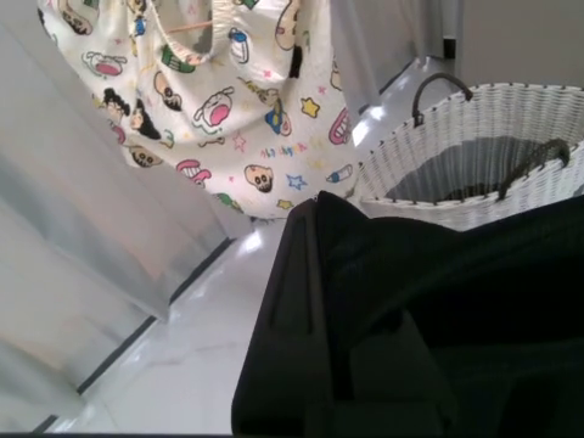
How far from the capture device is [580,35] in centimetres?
124.8

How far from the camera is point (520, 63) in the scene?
1.404m

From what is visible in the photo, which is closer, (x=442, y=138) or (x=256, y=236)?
(x=442, y=138)

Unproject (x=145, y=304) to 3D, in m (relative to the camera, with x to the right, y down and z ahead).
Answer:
(-0.478, 0.279, 1.272)

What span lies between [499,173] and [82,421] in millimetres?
1408

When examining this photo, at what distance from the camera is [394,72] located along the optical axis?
72.07 inches

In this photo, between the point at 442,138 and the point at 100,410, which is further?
the point at 100,410

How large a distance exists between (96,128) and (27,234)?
336mm

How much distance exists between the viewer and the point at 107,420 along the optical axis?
116.2 cm

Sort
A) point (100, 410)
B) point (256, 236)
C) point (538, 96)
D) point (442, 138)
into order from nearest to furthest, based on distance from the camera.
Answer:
1. point (538, 96)
2. point (442, 138)
3. point (100, 410)
4. point (256, 236)

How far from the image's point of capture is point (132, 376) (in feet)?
4.060

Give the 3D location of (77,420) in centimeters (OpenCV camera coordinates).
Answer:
(-66.4, 62.4, 119.4)

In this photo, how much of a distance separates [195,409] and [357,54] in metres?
1.385

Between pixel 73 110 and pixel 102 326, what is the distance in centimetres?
68.4

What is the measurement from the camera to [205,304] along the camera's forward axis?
133.7cm

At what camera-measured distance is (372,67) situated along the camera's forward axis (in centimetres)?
170.3

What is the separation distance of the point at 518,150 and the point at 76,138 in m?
1.127

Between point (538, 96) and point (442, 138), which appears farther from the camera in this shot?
point (442, 138)

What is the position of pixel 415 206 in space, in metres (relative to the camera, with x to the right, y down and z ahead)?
(0.221, -0.023, 0.711)

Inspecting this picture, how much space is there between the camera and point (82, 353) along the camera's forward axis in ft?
4.068

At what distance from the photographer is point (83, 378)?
1.245 m

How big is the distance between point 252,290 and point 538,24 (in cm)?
128.6

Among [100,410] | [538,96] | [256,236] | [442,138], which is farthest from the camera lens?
[256,236]
